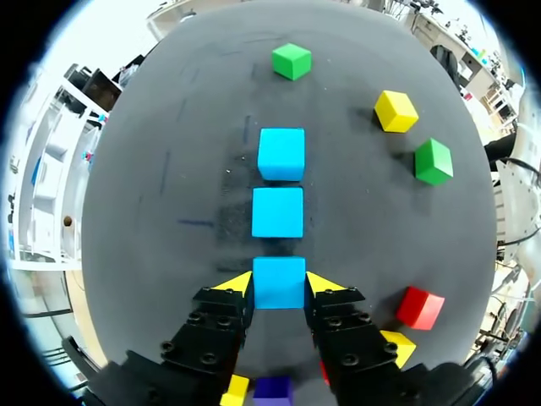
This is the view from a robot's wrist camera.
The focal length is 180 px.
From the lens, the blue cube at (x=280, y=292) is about 9.5 centimetres away.
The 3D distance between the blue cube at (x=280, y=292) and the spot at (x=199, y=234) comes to 8.3 centimetres.
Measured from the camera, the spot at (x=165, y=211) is 14.2 centimetres away.
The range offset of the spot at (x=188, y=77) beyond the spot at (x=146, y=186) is 2.6 centimetres.
